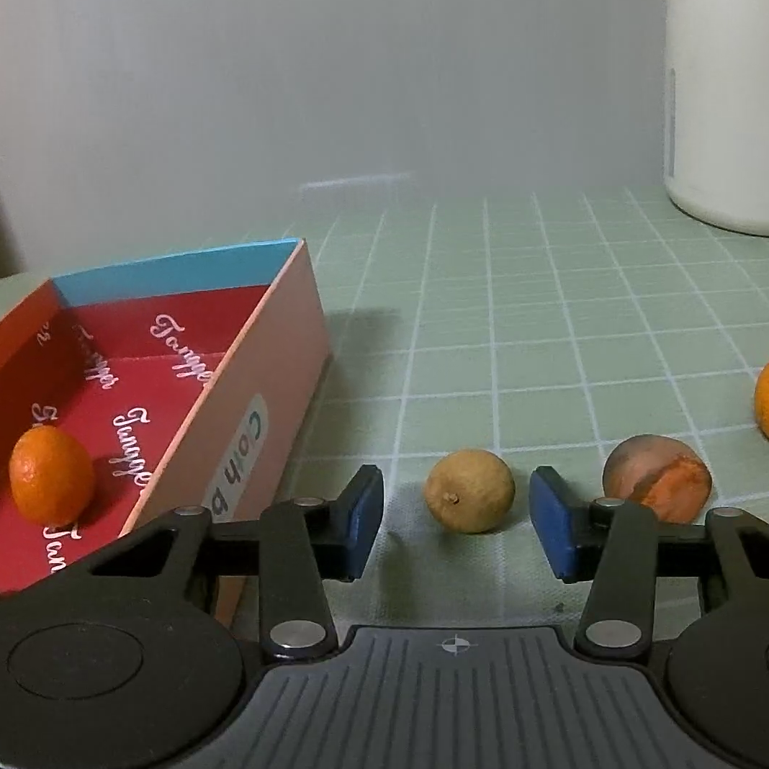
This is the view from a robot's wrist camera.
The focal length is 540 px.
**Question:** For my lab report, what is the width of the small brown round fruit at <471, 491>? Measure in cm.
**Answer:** It measures about 2.6 centimetres.

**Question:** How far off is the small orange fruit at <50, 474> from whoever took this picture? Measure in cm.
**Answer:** That's 15.4 centimetres.

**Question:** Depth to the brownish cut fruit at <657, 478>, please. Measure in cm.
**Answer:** That's 13.7 centimetres.

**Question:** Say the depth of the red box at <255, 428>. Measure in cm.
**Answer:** It's 16.8 centimetres away.

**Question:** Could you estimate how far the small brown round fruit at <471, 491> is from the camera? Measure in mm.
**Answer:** 149 millimetres from the camera.

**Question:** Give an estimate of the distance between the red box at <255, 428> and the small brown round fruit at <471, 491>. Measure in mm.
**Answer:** Just about 74 millimetres.

